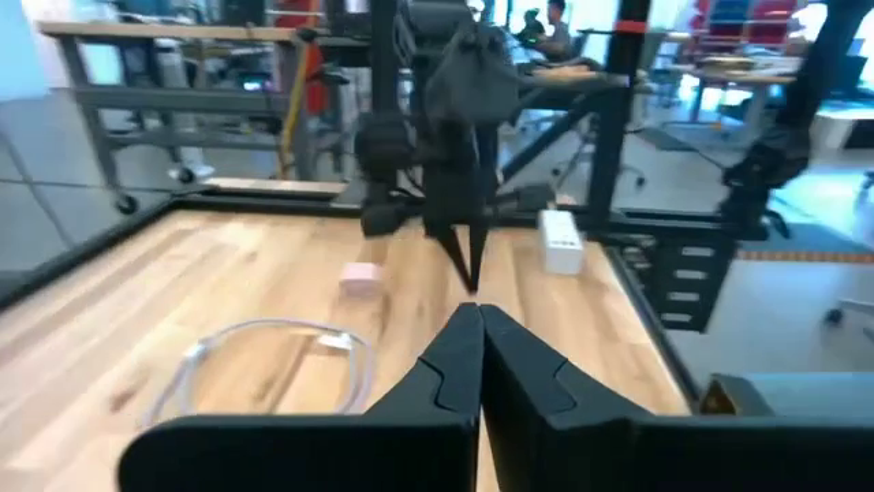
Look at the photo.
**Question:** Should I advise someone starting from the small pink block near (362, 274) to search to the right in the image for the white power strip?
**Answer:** yes

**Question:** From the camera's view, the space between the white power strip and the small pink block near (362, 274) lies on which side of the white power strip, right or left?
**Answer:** left

